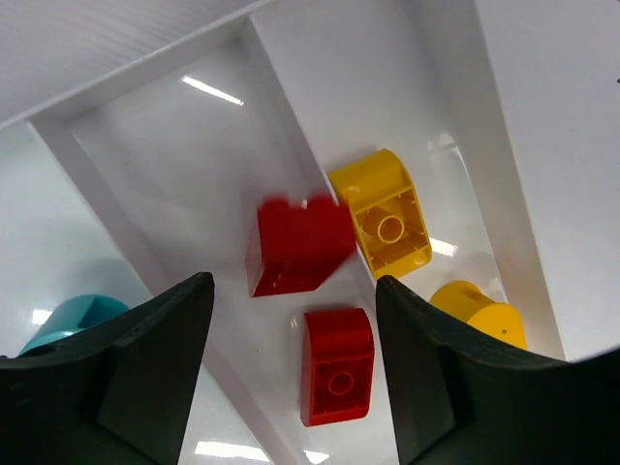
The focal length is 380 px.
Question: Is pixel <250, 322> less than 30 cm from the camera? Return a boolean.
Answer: True

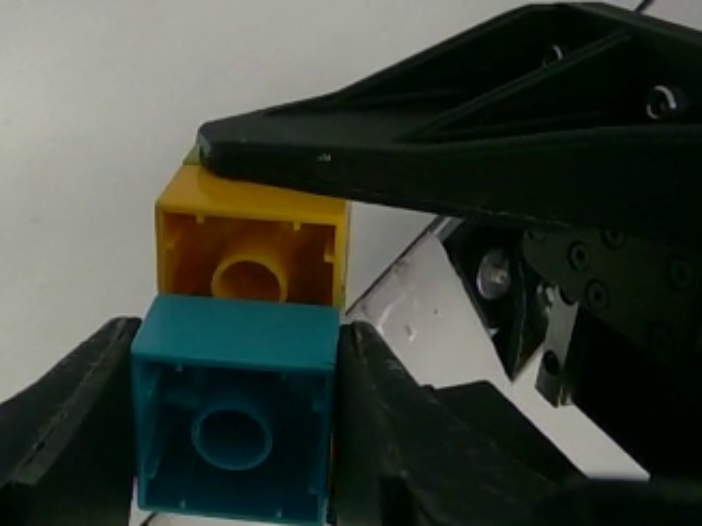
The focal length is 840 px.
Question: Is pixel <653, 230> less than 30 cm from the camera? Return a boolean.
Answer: True

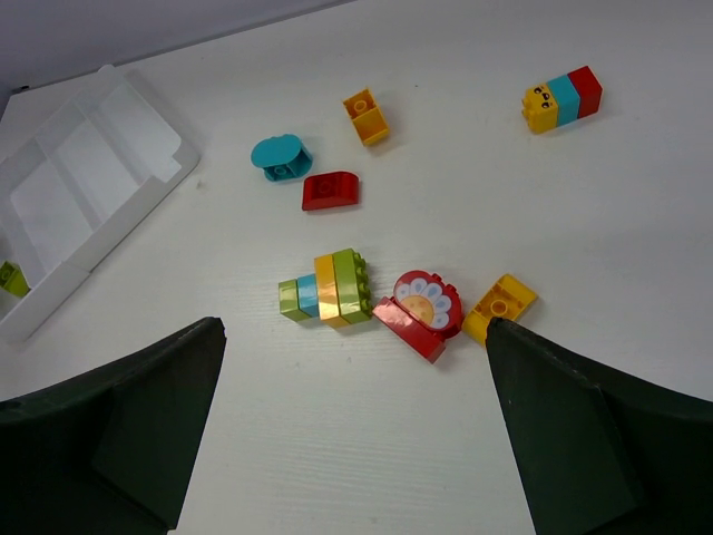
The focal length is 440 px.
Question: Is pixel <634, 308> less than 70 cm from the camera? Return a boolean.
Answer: True

